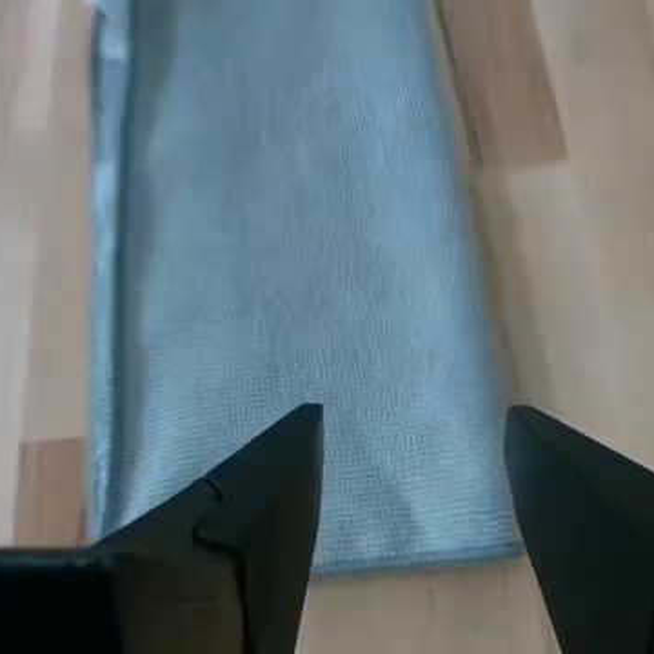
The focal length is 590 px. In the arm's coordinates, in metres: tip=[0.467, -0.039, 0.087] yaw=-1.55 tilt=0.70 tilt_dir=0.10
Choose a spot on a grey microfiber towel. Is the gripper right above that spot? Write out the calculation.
Grey microfiber towel: pixel (287, 293)
Going straight down, the gripper lands at: (420, 486)
Offset right in the picture ≈ -0.050 m
Offset up in the picture ≈ 0.072 m
Picture right, in the arm's axes = (cos(yaw), sin(yaw)) = (cos(-1.55), sin(-1.55)) = (0.021, -1.000)
Picture up, in the arm's axes = (-sin(yaw), cos(yaw)) = (1.000, 0.021)
Move = offset right × picture right + offset up × picture up = -0.050 × (0.021, -1.000) + 0.072 × (1.000, 0.021) = (0.071, 0.052) m
New position = tip + move = (0.467, -0.039) + (0.071, 0.052) = (0.538, 0.013) m
Distance to move = √(0.071² + 0.052²) = 0.088 m
Lined up (within 0.02 m)? 0.088 ≥ 0.02, so no
